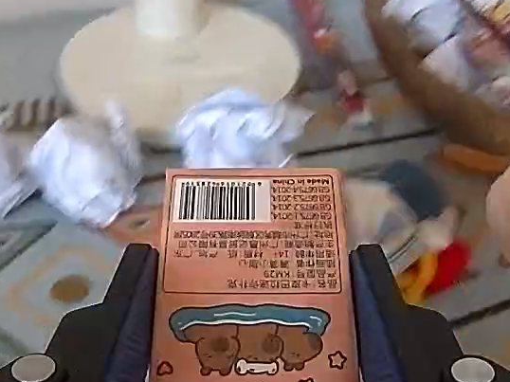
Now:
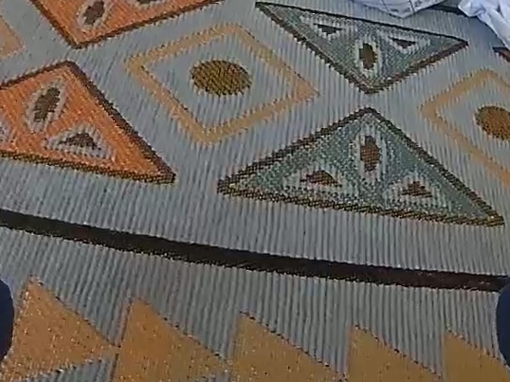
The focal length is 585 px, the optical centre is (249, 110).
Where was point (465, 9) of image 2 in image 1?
[46, 197]
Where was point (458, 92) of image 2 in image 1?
[39, 273]
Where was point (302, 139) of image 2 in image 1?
out of view
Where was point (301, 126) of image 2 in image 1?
out of view
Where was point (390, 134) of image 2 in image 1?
out of view
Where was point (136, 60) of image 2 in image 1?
out of view
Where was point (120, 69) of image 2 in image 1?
out of view
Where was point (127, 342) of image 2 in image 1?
out of view
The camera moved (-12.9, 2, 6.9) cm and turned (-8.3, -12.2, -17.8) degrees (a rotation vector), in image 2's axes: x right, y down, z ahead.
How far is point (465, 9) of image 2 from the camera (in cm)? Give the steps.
Same point in image 1: (46, 197)
Lens distortion: too large to triangulate
Estimated depth ≈ 22.5 cm
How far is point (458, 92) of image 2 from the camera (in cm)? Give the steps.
Same point in image 1: (39, 273)
Lens distortion: too large to triangulate
Estimated depth ≈ 20.1 cm
